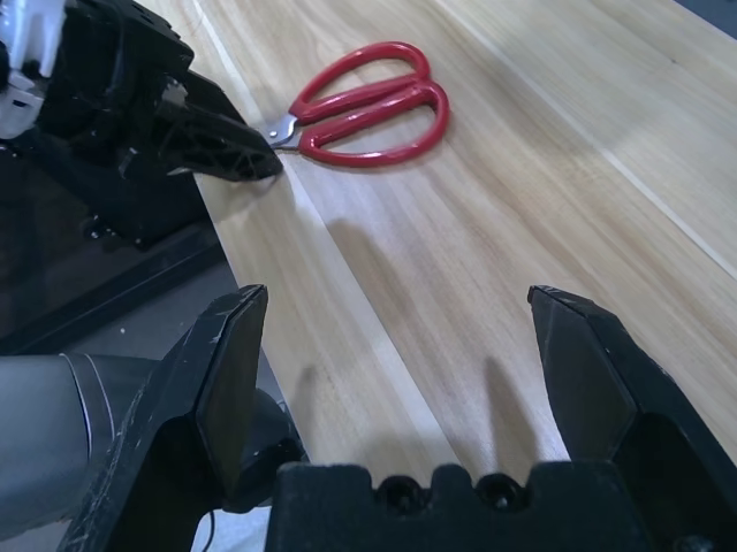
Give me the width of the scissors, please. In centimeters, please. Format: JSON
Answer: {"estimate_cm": 8.4}
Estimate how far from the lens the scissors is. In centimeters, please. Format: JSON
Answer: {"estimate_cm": 26.2}
